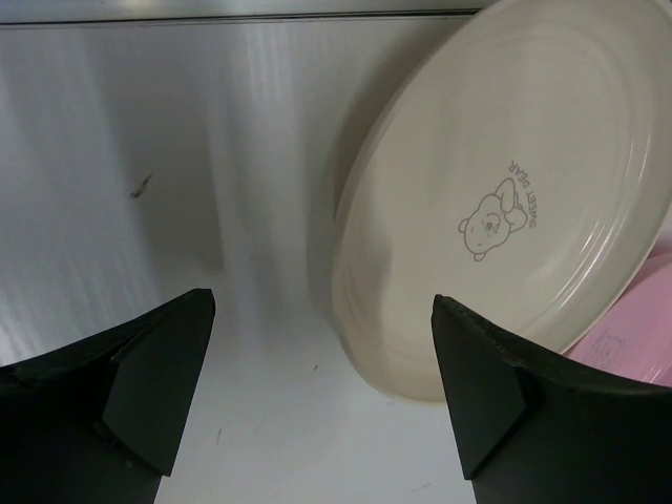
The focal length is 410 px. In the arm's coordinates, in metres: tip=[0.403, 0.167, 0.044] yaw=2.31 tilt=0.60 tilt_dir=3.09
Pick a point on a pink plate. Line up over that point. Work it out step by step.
Pink plate: at (628, 345)
Where the gripper would land: (290, 265)
Gap right in the image ≈ 0.282 m
Gap up in the image ≈ -0.136 m
Image right, in the arm's axes = (cos(yaw), sin(yaw)) = (cos(2.31), sin(2.31)) = (-0.674, 0.739)
Image up, in the arm's axes = (-sin(yaw), cos(yaw)) = (-0.739, -0.674)
Move = gap right × image right + gap up × image up = 0.282 × (-0.674, 0.739) + (-0.136) × (-0.739, -0.674) = (-0.090, 0.300) m
New position = tip + move = (0.403, 0.167) + (-0.090, 0.300) = (0.313, 0.467) m
Distance to move = √((-0.090)² + 0.300²) = 0.313 m
Lined up before the move (within 0.02 m)? 0.313 ≥ 0.02, so no
